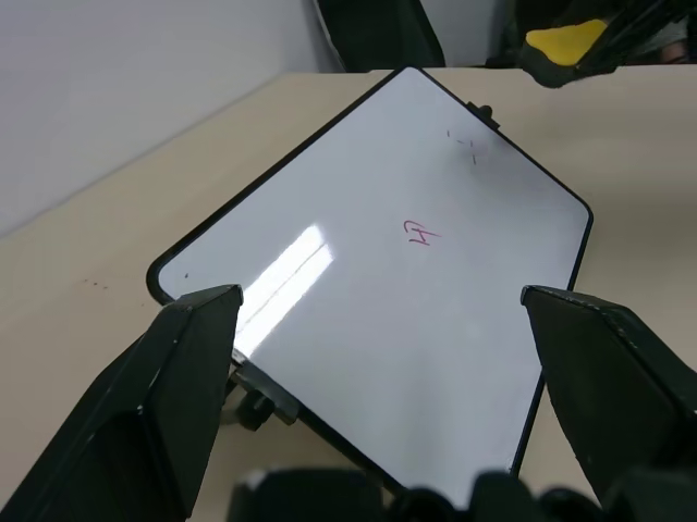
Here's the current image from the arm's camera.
Along the viewing direction, how far away is the surface at (332, 164)? Answer: Around 26.0 centimetres.
the surface at (153, 367) or the surface at (582, 275) nearer to camera Answer: Going with the surface at (153, 367).
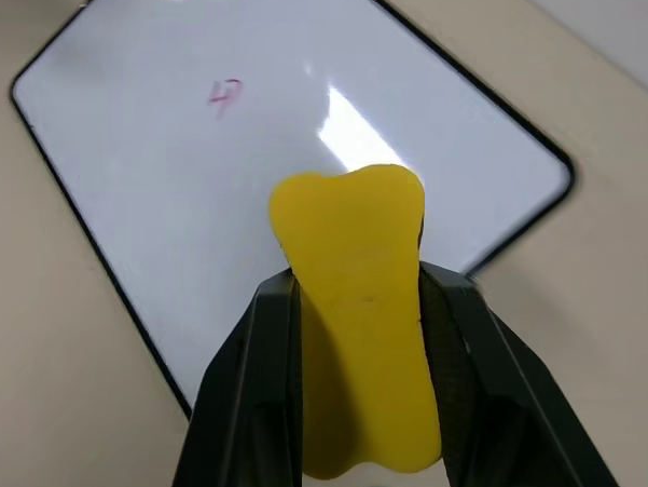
Along the viewing direction, how far away is the surface at (332, 381)? Answer: Around 8.7 centimetres.
the surface at (91, 231) or the surface at (415, 465) nearer to camera Answer: Going with the surface at (415, 465).
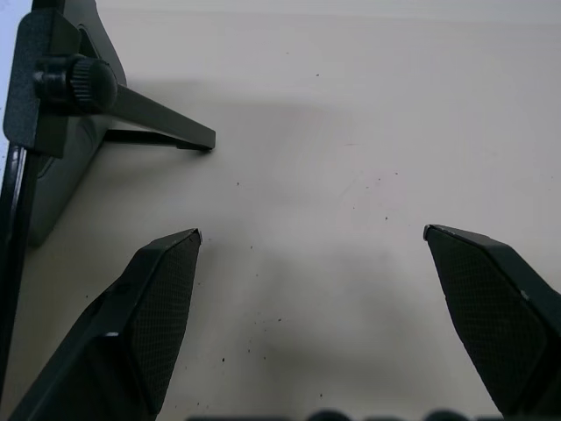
Along the viewing direction, how far away is the surface at (97, 126)? Answer: Around 15.4 centimetres.
the surface at (64, 201) or the surface at (50, 134) nearer to camera Answer: Going with the surface at (50, 134).
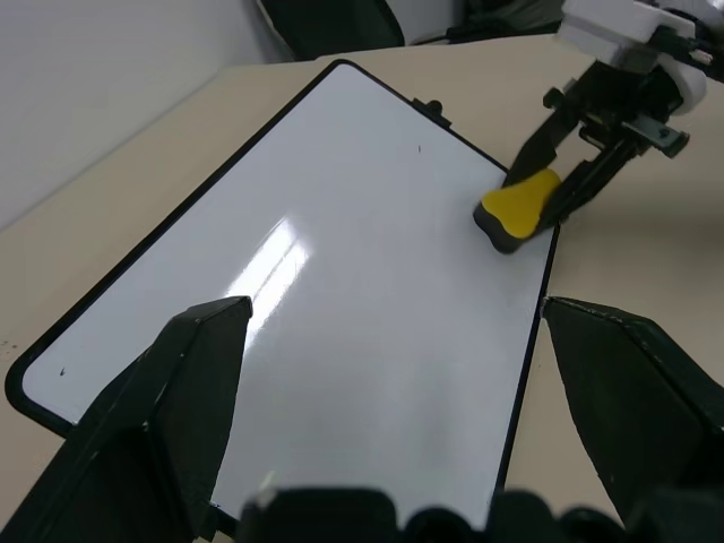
Along the viewing direction, how far away is the surface at (198, 209)? Answer: Around 21.2 centimetres.
the surface at (122, 410) or the surface at (312, 300) nearer to camera Answer: Going with the surface at (122, 410).
